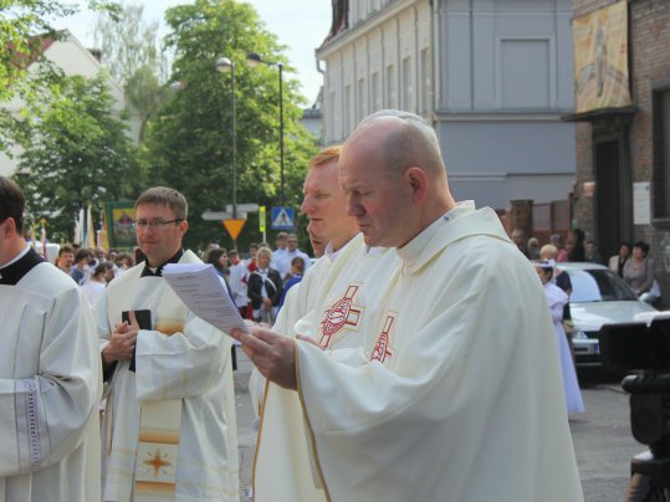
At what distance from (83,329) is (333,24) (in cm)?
5761

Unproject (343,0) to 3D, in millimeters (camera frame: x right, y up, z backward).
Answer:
(387, 11135, -59750)

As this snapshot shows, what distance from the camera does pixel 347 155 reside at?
3900 mm

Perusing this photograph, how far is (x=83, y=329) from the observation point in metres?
5.28

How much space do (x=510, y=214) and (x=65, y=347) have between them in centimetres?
3259

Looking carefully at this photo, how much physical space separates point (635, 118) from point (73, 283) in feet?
80.4

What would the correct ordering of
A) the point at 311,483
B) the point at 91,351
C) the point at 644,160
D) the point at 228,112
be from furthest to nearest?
the point at 228,112 > the point at 644,160 > the point at 91,351 > the point at 311,483

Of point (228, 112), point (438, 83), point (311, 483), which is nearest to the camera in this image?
point (311, 483)

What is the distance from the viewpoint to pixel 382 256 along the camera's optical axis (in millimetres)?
4809

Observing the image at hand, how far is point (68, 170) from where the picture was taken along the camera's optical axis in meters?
63.2

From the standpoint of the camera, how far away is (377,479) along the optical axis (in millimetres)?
3602

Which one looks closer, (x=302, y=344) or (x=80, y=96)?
(x=302, y=344)

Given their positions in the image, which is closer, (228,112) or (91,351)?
(91,351)

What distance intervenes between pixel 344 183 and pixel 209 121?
5346 cm

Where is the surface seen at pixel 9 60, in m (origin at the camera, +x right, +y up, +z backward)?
(-5.24, 3.07, -21.62)

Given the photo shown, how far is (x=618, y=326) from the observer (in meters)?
4.61

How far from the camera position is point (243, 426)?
1334 centimetres

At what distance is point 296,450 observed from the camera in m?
4.39

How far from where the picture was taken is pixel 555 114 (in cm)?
4700

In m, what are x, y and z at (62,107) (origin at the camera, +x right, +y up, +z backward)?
(-5.08, 2.68, -25.08)

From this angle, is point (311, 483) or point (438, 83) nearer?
point (311, 483)

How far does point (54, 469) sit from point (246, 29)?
5354 cm

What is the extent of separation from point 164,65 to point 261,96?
22264 mm
